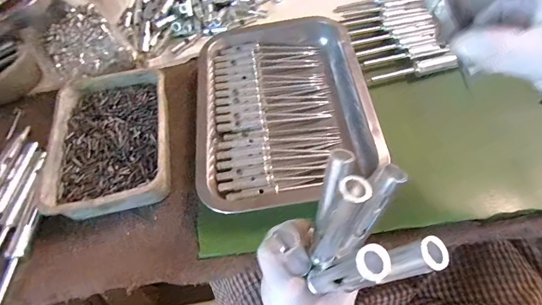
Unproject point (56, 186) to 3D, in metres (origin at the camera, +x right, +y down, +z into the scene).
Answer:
(-0.219, 0.035, 0.348)

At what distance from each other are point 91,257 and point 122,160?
10.2 cm

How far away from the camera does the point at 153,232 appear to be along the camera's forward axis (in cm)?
34.2

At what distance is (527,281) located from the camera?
15.84 inches

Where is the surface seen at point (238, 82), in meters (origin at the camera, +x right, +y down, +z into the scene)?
(-0.039, -0.085, 0.405)

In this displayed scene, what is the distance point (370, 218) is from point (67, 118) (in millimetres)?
363

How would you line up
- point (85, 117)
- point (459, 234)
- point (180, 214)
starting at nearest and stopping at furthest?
1. point (459, 234)
2. point (180, 214)
3. point (85, 117)

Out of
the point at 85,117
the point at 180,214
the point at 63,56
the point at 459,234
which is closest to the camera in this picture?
the point at 459,234

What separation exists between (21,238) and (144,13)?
0.334 metres

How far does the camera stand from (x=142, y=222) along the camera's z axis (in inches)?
13.79

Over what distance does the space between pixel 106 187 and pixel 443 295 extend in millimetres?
429

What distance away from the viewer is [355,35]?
446 mm

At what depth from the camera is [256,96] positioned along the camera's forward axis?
0.397 metres

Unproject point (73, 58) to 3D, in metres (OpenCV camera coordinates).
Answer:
(-0.261, -0.124, 0.452)

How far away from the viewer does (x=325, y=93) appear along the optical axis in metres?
0.404

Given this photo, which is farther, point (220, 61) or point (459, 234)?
point (220, 61)

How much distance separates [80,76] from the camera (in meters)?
0.436

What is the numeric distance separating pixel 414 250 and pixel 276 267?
0.143m

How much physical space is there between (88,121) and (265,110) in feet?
0.684

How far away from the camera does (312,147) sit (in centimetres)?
36.6

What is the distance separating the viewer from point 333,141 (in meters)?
0.367

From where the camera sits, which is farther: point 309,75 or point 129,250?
point 309,75

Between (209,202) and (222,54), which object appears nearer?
(209,202)
